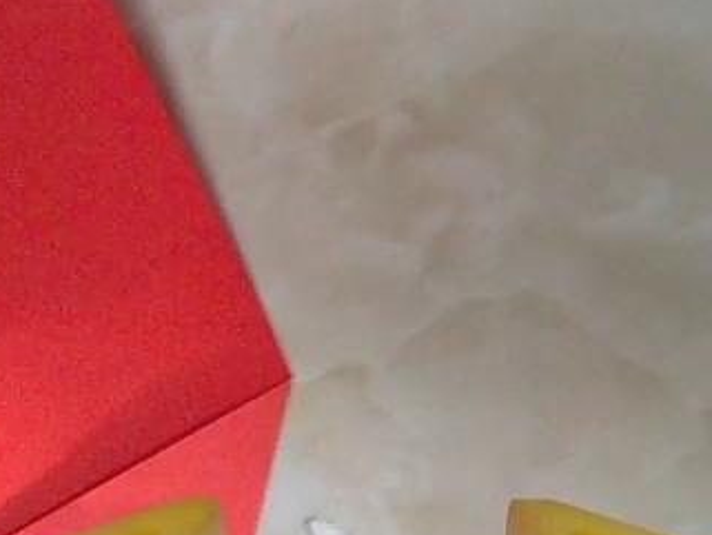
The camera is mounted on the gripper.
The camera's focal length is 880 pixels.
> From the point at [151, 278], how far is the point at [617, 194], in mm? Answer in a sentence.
The segment joining the point at [151, 278] and the point at [617, 194] has a length of 86mm.
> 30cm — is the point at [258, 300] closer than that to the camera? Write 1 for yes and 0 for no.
1
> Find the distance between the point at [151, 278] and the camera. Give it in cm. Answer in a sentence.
The z-distance from the camera to the point at [151, 278] is 16.3cm.
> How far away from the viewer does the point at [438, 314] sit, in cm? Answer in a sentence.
Measured from the camera, the point at [438, 314] is 13.7cm away.
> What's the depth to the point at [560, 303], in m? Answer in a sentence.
From the lens, the point at [560, 303] is about 0.127m away.
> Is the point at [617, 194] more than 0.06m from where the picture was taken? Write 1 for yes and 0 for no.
1
